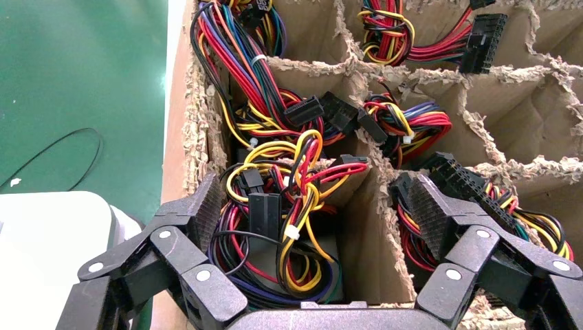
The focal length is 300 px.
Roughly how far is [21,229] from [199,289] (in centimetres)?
99.9

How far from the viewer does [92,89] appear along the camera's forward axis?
1.326 meters

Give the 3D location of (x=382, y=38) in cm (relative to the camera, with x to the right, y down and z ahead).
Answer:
(7.2, -10.5, 24.3)

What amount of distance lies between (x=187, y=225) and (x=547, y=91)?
0.309 m

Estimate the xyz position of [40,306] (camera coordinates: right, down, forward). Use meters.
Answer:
(-0.597, 0.327, 0.700)

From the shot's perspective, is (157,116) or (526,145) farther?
(157,116)

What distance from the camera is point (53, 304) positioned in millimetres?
701

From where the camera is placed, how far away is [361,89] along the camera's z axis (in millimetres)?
216

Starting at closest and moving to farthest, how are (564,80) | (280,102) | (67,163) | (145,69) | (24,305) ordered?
(280,102), (564,80), (24,305), (67,163), (145,69)

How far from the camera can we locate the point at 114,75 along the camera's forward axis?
4.484ft

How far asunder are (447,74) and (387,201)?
12.2 centimetres

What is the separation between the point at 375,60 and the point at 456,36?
0.065 m

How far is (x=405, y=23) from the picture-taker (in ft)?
0.785

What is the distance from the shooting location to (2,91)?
1273 millimetres

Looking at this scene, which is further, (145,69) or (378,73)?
(145,69)

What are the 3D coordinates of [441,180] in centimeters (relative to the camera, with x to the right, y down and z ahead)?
(9.1, 0.8, 18.5)

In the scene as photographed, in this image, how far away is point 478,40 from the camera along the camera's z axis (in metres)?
0.219

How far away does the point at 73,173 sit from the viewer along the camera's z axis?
3.834 ft

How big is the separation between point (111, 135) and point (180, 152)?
4.268 ft

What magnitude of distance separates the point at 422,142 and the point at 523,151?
0.123m

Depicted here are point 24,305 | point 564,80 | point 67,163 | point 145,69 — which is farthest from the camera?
point 145,69

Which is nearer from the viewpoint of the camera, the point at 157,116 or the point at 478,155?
the point at 478,155

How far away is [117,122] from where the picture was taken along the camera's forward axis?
1273 millimetres
